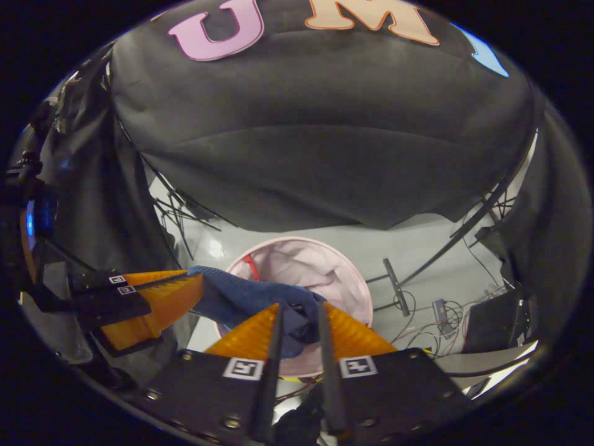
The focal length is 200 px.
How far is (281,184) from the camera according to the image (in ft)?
2.176

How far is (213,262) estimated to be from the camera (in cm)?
95.5

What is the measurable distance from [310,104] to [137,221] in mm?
822

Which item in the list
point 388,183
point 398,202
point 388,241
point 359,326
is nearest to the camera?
point 359,326

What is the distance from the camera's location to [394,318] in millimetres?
725

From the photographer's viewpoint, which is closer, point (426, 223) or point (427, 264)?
point (427, 264)

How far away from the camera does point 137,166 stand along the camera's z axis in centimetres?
56.6

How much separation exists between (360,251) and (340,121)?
686 millimetres

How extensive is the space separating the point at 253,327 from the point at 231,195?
2.303ft

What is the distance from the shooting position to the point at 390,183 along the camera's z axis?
61.3 centimetres

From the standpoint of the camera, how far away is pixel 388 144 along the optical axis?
473 millimetres

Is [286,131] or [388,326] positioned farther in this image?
[388,326]

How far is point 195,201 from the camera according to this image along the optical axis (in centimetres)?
78.9

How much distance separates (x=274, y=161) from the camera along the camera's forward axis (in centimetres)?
58.0

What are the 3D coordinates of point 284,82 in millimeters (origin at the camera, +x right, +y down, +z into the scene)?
(-32, -388, 363)

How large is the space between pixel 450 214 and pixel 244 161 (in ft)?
3.322

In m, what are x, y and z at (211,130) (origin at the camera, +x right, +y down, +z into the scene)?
(-0.255, -0.317, 0.493)
